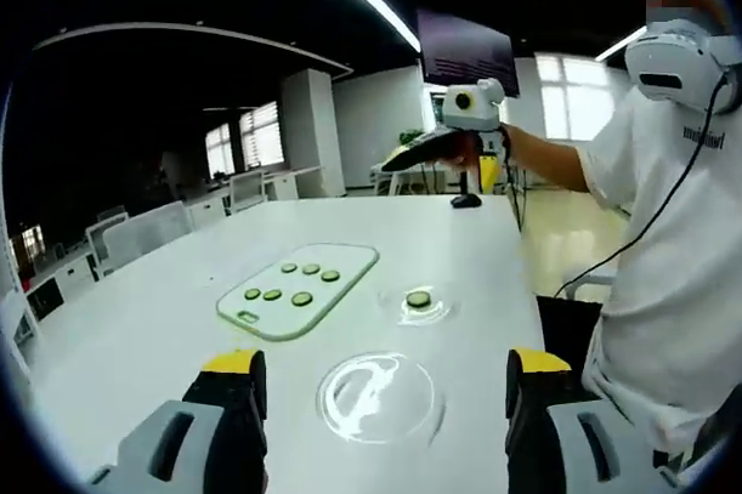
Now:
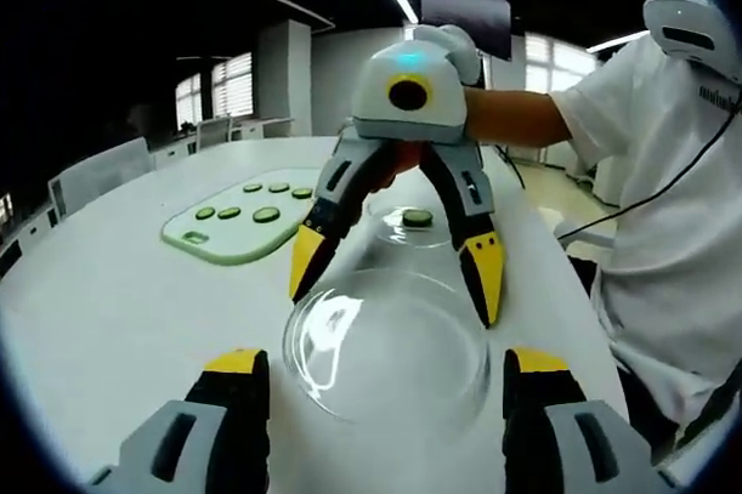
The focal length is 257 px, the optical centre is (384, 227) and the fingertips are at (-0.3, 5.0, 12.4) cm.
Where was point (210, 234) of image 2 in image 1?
[259, 315]
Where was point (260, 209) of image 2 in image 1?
[299, 293]
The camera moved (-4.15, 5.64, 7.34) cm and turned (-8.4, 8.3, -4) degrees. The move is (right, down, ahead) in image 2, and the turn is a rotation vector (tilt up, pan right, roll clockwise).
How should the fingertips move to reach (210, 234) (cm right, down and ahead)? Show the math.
Same point in image 1: (259, 315)
Lens distortion: too large to triangulate
Depth by eye ~ 23.2 cm
Right of the camera ~ -18.8 cm
Down from the camera ~ 0.8 cm
From the fingertips = (right, down, depth) - fingertips = (-18.8, 0.8, 23.2) - (-0.3, 5.0, 12.4) = (-18.5, -4.2, 10.8) cm
Would the fingertips close on that exact spot? no
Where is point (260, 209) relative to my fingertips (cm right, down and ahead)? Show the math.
Same point in image 1: (299, 293)
Lens distortion: too large to triangulate
Depth by eye ~ 27.8 cm
Right of the camera ~ -14.6 cm
Down from the camera ~ -2.2 cm
From the fingertips = (right, down, depth) - fingertips = (-14.6, -2.2, 27.8) - (-0.3, 5.0, 12.4) = (-14.3, -7.2, 15.4) cm
Would the fingertips close on that exact spot? no
